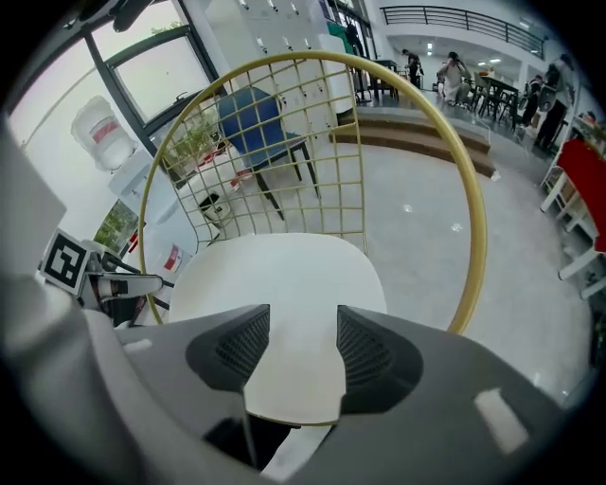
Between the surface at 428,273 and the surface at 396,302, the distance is 214 millimeters.
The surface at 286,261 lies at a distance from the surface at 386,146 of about 1635 millimeters.
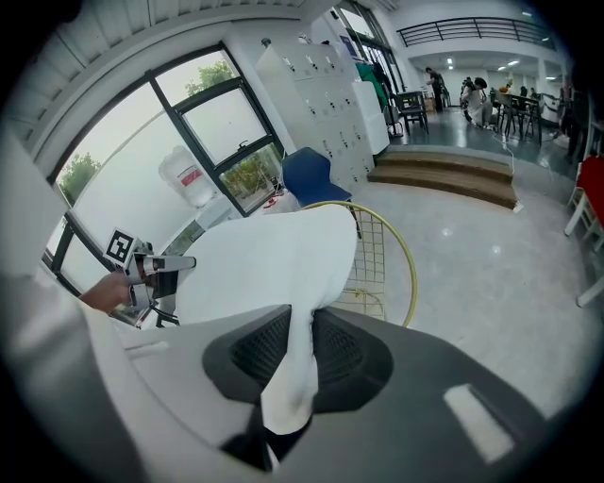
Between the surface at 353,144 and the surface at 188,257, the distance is 1872 millimeters.
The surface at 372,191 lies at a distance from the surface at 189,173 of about 1867 millimeters.
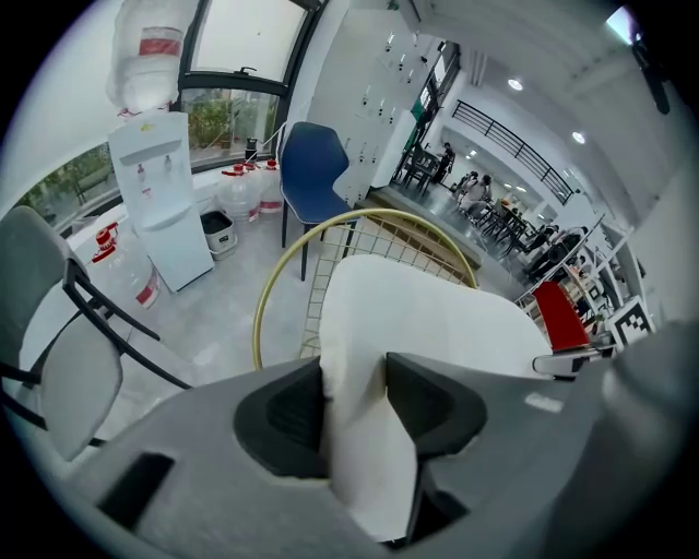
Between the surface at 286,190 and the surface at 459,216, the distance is 3365 millimeters.
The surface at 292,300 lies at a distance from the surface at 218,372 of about 522 millimeters.
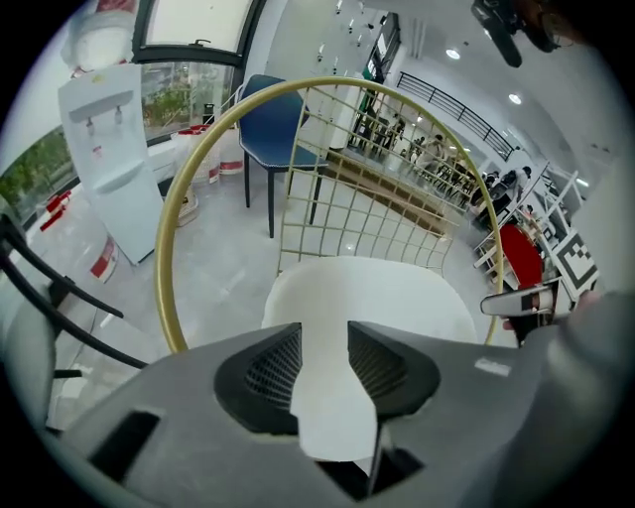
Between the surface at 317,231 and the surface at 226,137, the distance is 893 millimeters.
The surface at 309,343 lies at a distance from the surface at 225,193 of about 1203 millimeters.
